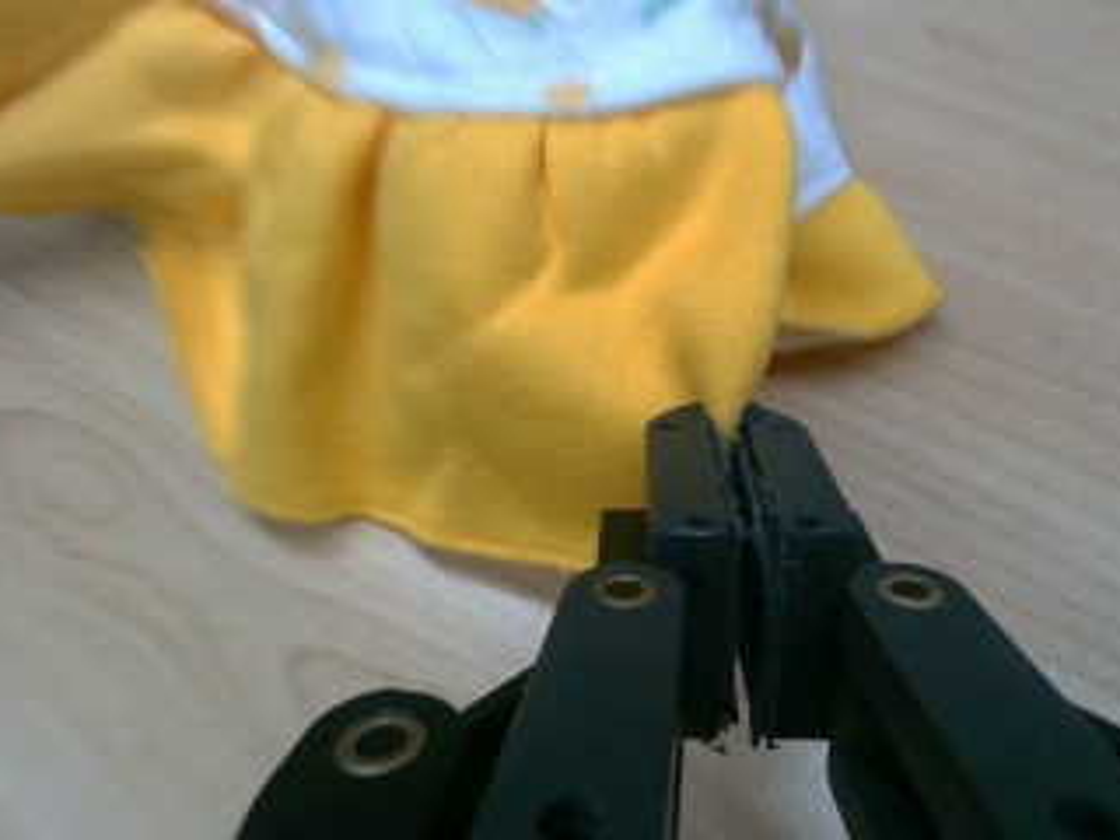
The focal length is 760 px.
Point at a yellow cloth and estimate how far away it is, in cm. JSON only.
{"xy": [460, 288], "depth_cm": 12.8}
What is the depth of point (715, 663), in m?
0.077
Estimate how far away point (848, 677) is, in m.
0.072
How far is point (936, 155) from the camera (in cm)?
18.6
